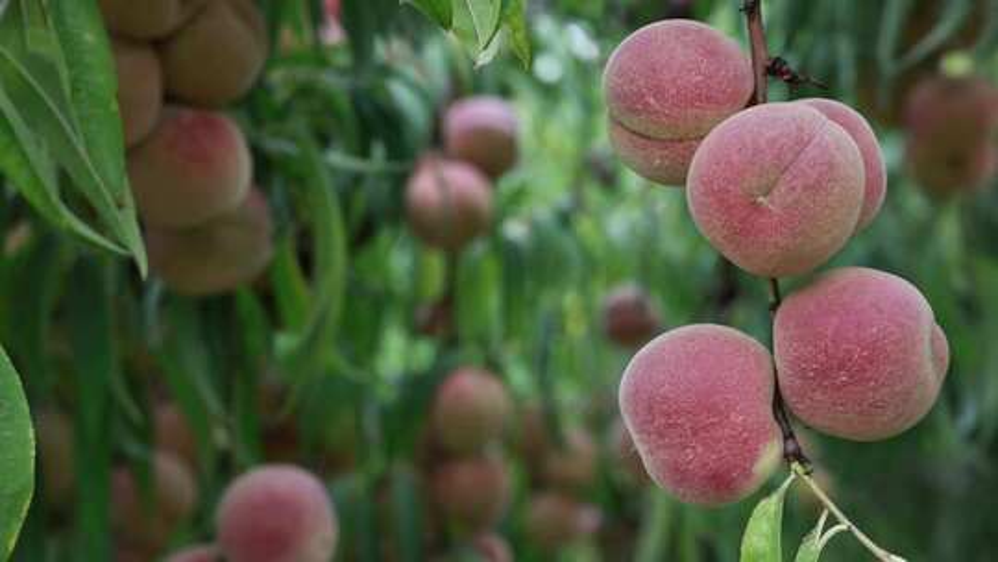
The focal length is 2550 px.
Estimate the peach near column 703, row 413's real width, not how big it looks in the image. (Unit: cm) 7.0 cm.
What gripper opening do I need for the red blushed peach near column 860, row 354 (cm)? 7.0 cm.
What would you say the width of the peach cluster near column 775, row 235 is (cm)? 16.1 cm.
